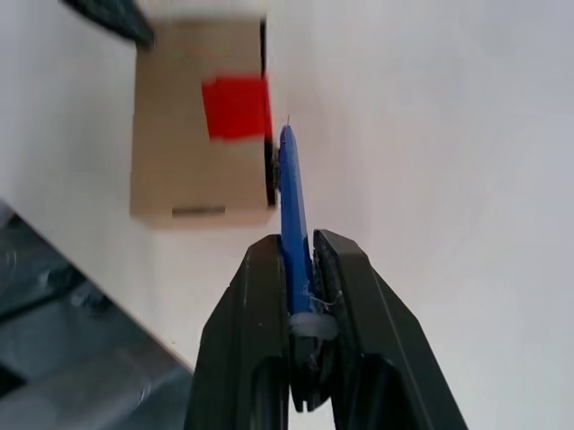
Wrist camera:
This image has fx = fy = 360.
Prompt: Quick one: depth of the point at column 271, row 244? Tell me briefly.
Response: About 8.7 centimetres from the camera.

Prompt: How far is the point at column 248, row 312 from where the picture was taken? Tell me briefly.
Response: It's roughly 6.3 centimetres from the lens.

Prompt: how far the point at column 291, row 321 from the point at column 319, row 301
Tell me briefly.
Response: They're about 0.8 centimetres apart.

Prompt: Where along the depth axis is the point at column 304, row 340, counting from the camera? Tell me briefly.
Response: Around 6.5 centimetres.

